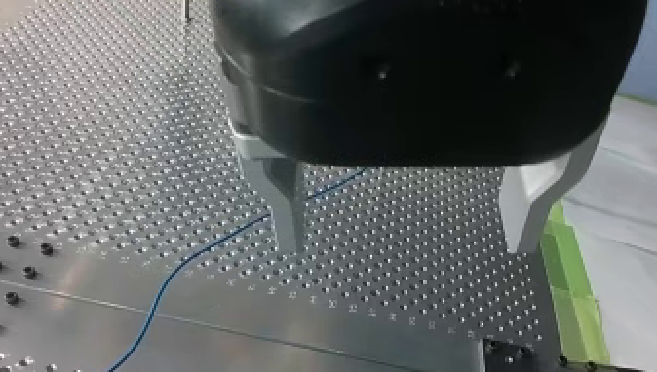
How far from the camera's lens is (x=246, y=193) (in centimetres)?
66.7

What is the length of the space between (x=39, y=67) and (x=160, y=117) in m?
0.175

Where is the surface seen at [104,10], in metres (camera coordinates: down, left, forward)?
(-0.262, 0.335, 0.928)

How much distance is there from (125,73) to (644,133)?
0.819 metres

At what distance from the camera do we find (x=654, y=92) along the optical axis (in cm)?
113.2

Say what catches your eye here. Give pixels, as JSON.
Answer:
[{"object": "blue cable", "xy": [162, 295]}]

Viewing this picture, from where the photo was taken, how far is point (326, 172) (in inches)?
28.48

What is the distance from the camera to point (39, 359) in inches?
18.54

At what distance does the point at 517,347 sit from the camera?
0.560 metres

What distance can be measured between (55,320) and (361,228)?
12.32 inches

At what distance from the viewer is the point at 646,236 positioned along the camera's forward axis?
0.754 m

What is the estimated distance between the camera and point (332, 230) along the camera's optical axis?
64.7 cm

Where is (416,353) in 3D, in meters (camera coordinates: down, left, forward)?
(0.155, -0.081, 0.537)

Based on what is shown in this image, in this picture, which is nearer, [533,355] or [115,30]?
[533,355]

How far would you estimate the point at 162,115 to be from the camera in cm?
75.0

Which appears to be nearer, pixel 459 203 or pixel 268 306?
pixel 268 306

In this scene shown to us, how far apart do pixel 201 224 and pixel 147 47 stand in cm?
36.8

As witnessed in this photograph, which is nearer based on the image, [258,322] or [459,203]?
[258,322]
